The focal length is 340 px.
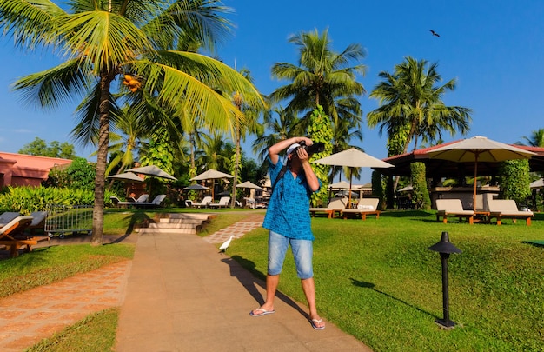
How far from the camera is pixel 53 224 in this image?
957cm

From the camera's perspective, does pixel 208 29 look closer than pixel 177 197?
Yes

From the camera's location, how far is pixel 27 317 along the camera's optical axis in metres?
3.36

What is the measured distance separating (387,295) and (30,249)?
291 inches

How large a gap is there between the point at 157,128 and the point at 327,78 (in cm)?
1176

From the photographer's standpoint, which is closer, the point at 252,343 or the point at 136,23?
the point at 252,343

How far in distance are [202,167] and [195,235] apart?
25.6 m

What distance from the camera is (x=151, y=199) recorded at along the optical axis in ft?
65.0

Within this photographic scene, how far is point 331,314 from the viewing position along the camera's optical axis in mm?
3508

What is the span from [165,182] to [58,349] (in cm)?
2181

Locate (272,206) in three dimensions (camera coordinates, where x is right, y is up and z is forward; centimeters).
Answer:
(0, -32, 351)

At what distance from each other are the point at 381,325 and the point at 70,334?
9.12 ft

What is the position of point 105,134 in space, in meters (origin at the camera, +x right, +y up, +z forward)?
(-3.80, 0.95, 7.70)

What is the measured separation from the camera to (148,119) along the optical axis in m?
10.0

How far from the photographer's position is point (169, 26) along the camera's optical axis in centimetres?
799

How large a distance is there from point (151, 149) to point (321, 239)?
15.4m

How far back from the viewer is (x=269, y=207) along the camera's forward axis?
3539 mm

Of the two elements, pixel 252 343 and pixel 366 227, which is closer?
pixel 252 343

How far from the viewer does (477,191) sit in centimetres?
1534

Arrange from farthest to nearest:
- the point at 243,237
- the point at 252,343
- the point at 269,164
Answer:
the point at 243,237
the point at 269,164
the point at 252,343

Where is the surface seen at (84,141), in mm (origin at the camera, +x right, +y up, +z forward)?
(-5547, 1030, 9992)

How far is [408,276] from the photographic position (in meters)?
4.90

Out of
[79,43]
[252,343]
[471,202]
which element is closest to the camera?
[252,343]
